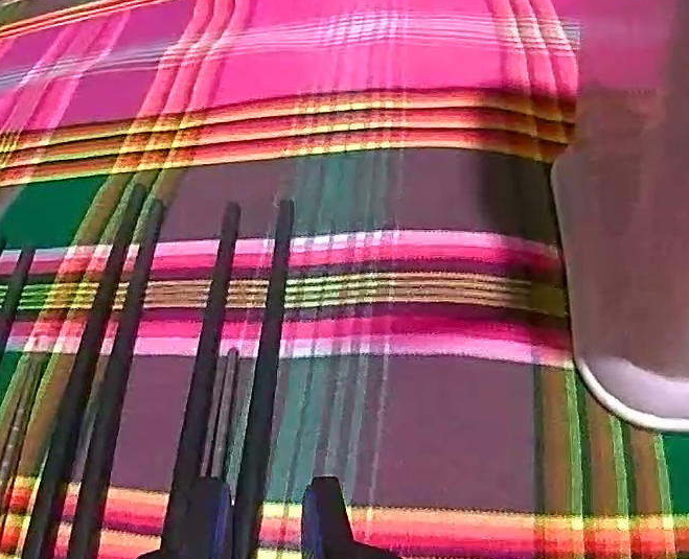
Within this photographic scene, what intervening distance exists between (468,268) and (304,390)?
5.3 cm

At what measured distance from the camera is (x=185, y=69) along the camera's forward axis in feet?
0.824

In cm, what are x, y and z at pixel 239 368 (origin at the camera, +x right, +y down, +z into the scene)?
(-2.5, 2.1, 15.2)

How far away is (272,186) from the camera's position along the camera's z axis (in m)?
0.195

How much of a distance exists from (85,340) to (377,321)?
7.8 centimetres

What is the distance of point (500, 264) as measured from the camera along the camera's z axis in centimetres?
16.4

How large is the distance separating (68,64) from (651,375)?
0.276 meters

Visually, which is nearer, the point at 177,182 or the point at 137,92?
the point at 177,182

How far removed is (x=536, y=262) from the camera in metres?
0.165

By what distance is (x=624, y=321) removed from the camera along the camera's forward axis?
129 mm

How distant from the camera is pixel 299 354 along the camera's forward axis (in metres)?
0.153

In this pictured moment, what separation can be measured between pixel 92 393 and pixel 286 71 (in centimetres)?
14.5

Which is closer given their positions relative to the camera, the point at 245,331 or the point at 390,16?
the point at 245,331

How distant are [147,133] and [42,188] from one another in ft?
0.143

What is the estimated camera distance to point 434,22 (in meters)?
0.252

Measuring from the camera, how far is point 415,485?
12.8 cm

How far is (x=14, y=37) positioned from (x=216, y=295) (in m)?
0.260

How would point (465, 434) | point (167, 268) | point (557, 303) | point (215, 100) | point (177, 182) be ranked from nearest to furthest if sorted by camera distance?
point (465, 434) → point (557, 303) → point (167, 268) → point (177, 182) → point (215, 100)

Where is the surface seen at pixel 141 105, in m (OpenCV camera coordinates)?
(-0.078, -0.070, 0.238)

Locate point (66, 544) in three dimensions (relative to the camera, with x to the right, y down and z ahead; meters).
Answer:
(-0.061, 0.059, 0.125)

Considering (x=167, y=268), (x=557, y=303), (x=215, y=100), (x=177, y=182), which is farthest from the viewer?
(x=215, y=100)

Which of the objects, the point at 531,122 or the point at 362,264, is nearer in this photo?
the point at 362,264

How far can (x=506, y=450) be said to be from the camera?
0.131 meters
